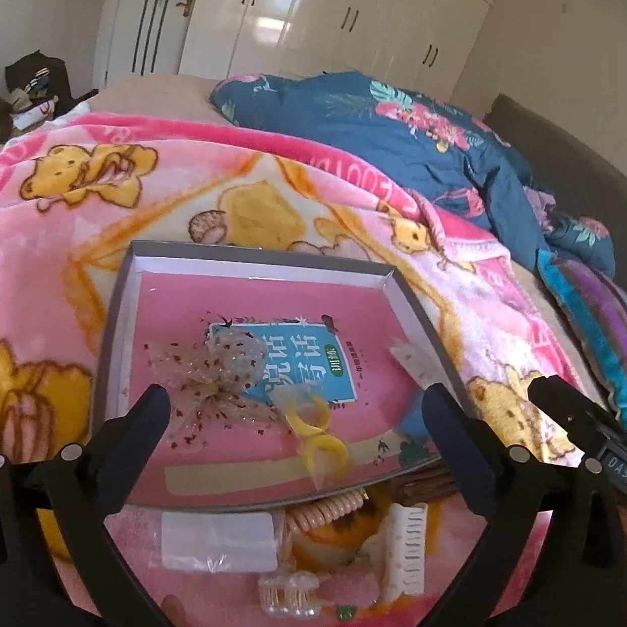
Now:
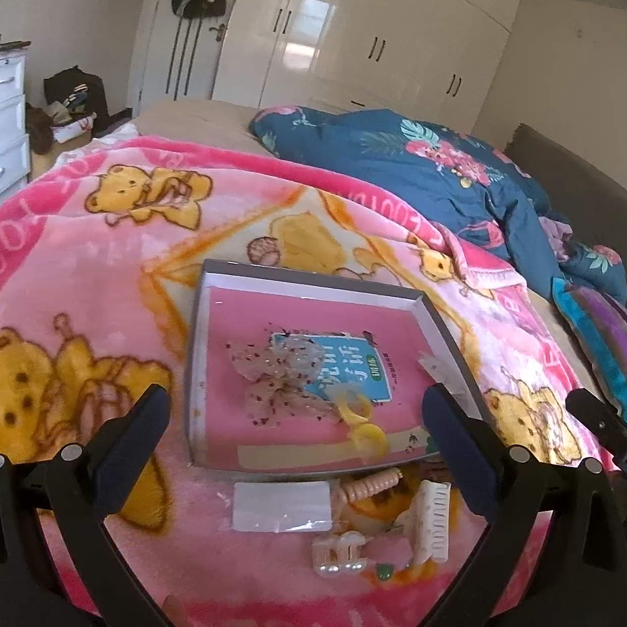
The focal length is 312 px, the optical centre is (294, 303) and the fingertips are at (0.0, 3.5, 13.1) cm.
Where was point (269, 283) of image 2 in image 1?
[208, 264]
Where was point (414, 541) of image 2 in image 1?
[383, 574]
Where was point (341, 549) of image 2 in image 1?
[289, 593]
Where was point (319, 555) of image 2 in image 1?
[266, 595]
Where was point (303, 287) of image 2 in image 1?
[249, 267]
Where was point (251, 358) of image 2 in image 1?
[173, 361]
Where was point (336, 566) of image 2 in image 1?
[286, 608]
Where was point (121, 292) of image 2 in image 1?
[45, 287]
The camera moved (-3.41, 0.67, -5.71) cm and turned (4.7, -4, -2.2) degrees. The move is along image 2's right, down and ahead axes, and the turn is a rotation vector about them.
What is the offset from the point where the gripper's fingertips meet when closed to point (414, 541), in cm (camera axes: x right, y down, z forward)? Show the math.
In image 1: (383, 574)
Lens distortion: too large to triangulate
Depth ≈ 17.7 cm
Right of the camera ≈ 9.4 cm
Down from the camera ≈ 18.6 cm
From the fingertips = (right, down, depth) - fingertips = (9.4, 18.6, 17.7) - (0.0, 3.5, 13.1) = (9.4, 15.1, 4.6) cm
Between the fingers? no
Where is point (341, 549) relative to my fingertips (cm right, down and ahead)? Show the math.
In image 1: (289, 593)
Lens distortion: too large to triangulate
Depth ≈ 16.3 cm
Right of the camera ≈ 3.2 cm
Down from the camera ≈ 16.9 cm
From the fingertips = (right, down, depth) - fingertips = (3.2, 16.9, 16.3) - (0.0, 3.5, 13.1) = (3.2, 13.4, 3.2) cm
Between the fingers? no
